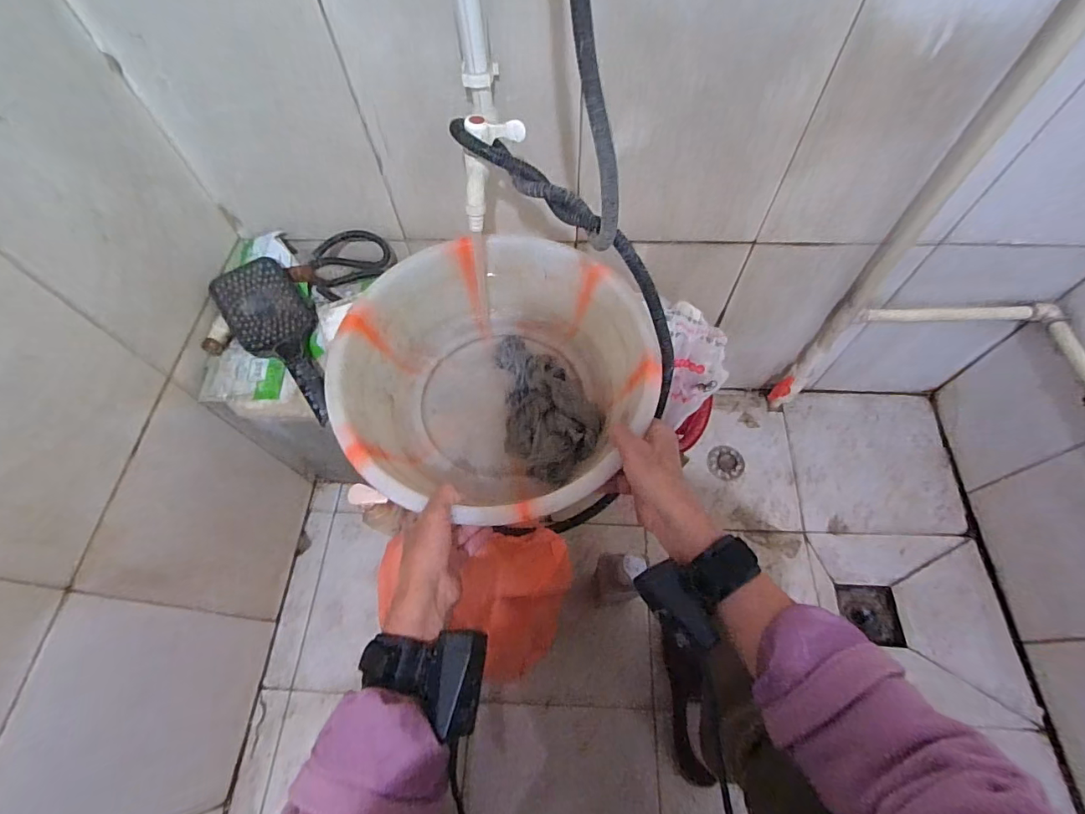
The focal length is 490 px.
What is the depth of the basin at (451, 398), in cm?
56.8
